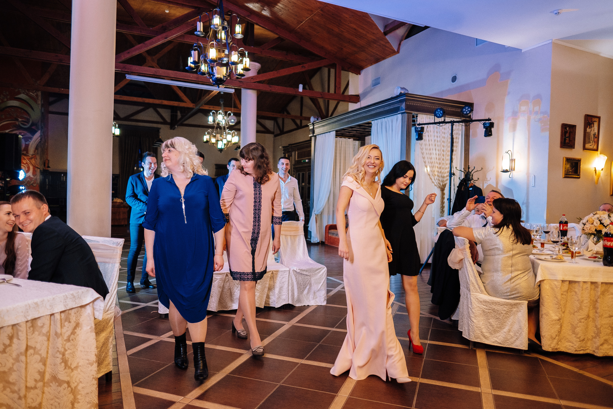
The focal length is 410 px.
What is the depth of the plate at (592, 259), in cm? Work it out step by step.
Edge pixels: (580, 257), (602, 261)
Actual size ≈ 20.2 cm
Apparent size = √((602 - 580)² + (261 - 257)²) = 22 px
Distance = focal length · actual size / apparent size = 410 · 20.2 / 22 = 376.5 cm
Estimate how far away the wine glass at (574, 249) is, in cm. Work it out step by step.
Edge pixels: (577, 237), (577, 263)
Actual size ≈ 22.3 cm
Apparent size = 263 - 237 = 26 px
Distance = focal length · actual size / apparent size = 410 · 22.3 / 26 = 351.7 cm
